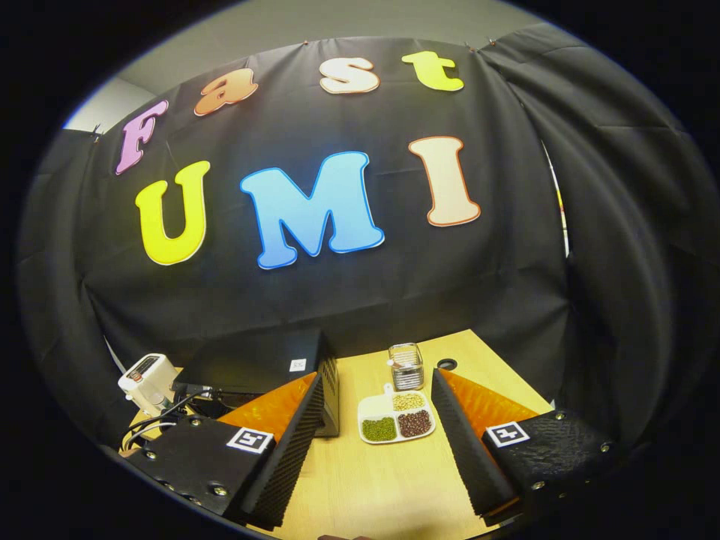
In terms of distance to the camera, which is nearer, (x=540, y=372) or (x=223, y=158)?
(x=223, y=158)

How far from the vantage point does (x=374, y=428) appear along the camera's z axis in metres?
0.398

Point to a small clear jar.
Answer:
(405, 365)

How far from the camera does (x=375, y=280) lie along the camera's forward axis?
0.654 meters

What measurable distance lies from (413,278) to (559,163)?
70.4 centimetres

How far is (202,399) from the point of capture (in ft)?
1.106

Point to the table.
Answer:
(370, 488)

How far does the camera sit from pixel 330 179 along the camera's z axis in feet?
1.907

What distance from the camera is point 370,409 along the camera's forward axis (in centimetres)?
45.6

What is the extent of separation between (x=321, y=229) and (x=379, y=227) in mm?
150

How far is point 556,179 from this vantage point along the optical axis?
57.4 cm

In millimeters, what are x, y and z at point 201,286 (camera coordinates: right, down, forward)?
(-468, 50, 599)

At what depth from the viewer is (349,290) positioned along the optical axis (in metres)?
0.653

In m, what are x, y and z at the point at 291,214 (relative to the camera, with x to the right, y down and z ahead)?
(-0.177, -0.161, 0.589)

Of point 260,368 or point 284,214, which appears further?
point 284,214

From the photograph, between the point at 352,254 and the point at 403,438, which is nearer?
the point at 403,438

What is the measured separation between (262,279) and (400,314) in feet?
1.334

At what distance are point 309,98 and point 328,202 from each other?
39.1 centimetres

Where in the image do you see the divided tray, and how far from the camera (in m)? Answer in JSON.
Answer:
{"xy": [396, 418], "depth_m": 0.416}

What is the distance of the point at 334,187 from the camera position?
1.926 ft
